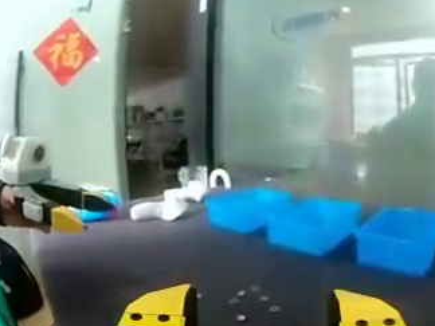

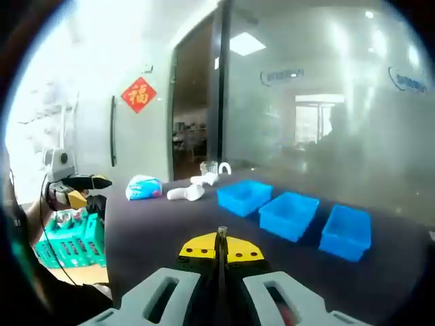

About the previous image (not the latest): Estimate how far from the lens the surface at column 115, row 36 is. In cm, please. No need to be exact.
171 centimetres
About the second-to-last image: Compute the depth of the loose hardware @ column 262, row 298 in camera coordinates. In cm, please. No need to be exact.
31 centimetres
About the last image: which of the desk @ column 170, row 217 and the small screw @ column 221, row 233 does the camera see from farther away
the desk
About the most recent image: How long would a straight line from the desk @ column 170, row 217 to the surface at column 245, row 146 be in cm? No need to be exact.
56 centimetres
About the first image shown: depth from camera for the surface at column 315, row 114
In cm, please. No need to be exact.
76 centimetres
